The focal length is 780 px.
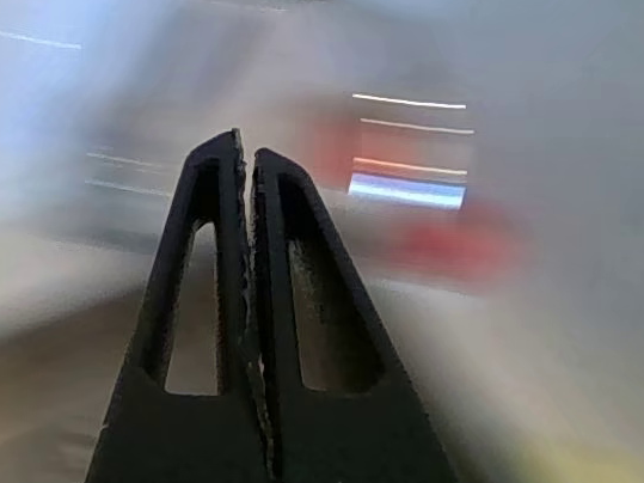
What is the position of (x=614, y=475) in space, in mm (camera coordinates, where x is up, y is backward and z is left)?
(-211, -784, -259)

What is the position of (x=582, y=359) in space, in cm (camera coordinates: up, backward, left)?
(-11.5, -84.1, -25.0)

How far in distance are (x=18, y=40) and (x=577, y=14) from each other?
0.526 meters

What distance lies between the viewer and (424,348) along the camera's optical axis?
31.06 inches

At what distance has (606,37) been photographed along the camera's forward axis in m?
0.757

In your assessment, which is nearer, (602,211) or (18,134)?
(18,134)

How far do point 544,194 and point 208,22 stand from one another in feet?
1.310

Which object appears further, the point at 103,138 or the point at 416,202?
the point at 416,202

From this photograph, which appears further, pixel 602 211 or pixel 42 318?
pixel 602 211

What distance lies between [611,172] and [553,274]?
12.1 cm

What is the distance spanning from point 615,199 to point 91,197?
0.489 meters

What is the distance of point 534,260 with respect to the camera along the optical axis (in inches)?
33.93

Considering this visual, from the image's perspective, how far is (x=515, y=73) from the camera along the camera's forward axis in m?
0.823

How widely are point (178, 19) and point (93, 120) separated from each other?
0.360 ft

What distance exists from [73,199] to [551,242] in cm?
48.3

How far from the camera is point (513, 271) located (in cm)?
86.7

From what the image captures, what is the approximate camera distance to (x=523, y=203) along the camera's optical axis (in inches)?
33.60

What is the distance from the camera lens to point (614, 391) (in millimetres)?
831

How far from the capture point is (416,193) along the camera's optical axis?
2.844 feet

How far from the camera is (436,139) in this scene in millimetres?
900

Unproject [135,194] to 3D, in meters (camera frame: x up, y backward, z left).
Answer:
(0.041, -0.660, 0.162)
